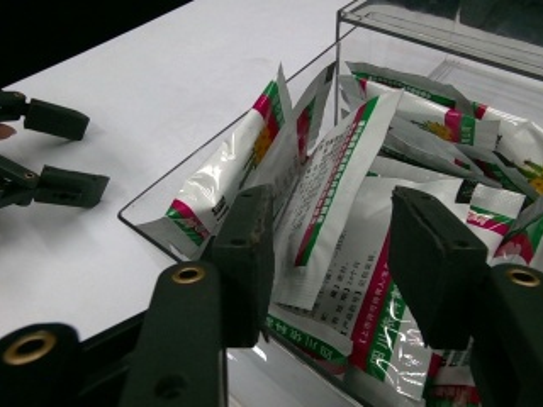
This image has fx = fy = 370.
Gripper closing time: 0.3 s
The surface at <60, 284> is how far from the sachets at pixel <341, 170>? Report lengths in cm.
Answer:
19.9 centimetres.
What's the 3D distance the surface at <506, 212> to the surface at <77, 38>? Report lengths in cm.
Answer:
109.9 centimetres.
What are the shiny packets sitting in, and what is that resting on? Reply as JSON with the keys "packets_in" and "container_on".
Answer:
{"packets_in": "clear plastic box", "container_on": "white surface"}
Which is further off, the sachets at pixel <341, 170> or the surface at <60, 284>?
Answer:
The surface at <60, 284>.
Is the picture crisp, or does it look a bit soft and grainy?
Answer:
It looks a bit soft and grainy, with fine detail hard to make out.
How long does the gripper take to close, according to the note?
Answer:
The note gives a closing time of 0.3 s.
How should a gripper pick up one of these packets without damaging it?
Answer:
Pinch one packet gently by its flat sealed end and lift it slowly so it doesn't tear or drag the others along.
